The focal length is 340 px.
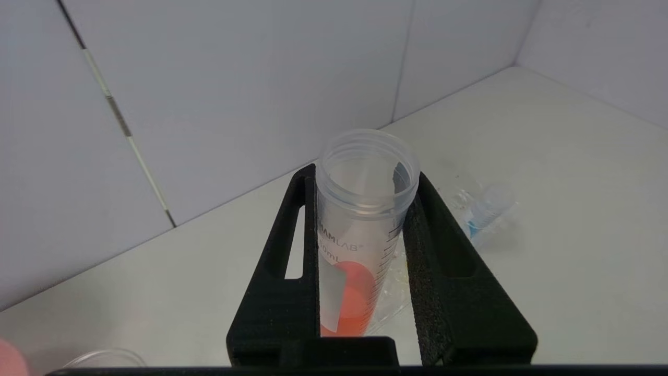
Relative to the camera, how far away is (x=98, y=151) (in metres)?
0.328

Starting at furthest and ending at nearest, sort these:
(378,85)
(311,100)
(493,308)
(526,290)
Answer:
(378,85) → (311,100) → (526,290) → (493,308)

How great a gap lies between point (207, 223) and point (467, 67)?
561mm

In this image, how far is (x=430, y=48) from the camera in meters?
0.556

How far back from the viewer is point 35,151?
0.295 meters

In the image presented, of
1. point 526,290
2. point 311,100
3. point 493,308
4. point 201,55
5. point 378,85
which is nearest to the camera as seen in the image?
point 493,308

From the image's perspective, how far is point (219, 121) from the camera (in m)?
0.394

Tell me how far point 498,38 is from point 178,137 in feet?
2.090

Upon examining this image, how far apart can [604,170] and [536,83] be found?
0.870 ft

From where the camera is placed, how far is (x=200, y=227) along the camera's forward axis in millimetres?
450

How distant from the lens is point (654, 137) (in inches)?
23.75

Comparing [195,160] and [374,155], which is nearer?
[374,155]

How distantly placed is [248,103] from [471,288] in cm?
37.5

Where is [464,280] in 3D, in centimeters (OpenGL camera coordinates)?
(3.0, -2.2, -7.6)

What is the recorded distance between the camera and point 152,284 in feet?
1.290

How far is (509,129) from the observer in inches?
23.94

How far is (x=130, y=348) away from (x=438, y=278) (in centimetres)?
38.5

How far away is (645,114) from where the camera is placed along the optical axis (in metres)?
0.635

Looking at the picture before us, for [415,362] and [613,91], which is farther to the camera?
[613,91]

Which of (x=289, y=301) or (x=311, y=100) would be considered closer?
(x=289, y=301)

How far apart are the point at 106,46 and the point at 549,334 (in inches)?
20.34

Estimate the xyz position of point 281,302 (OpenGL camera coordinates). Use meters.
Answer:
(-0.011, -0.025, -0.073)

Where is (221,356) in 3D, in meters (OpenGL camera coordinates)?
(-0.113, -0.176, -0.345)
